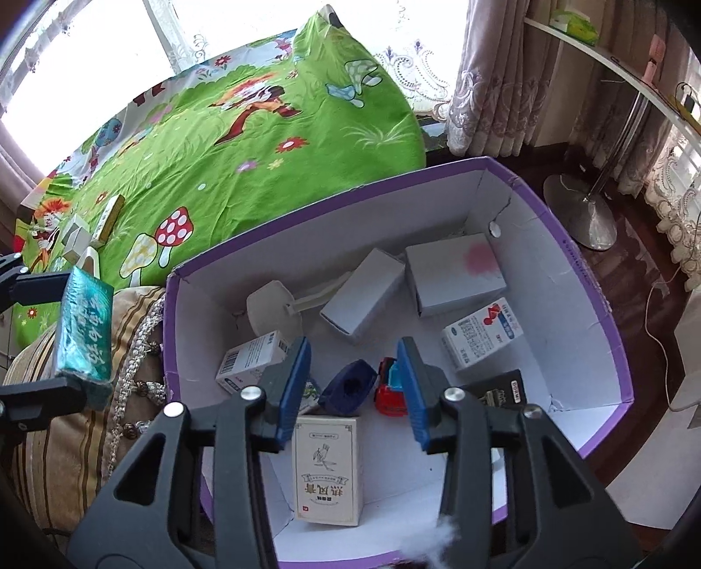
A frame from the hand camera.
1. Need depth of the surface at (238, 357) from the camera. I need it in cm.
Roughly 21 cm.
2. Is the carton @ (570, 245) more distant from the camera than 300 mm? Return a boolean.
False
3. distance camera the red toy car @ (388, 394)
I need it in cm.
I'd estimate 20 cm.
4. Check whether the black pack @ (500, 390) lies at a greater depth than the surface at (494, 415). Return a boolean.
True
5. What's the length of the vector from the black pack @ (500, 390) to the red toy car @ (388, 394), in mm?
That's roughly 94 mm.
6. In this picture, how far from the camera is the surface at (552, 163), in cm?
Close to 99 cm.
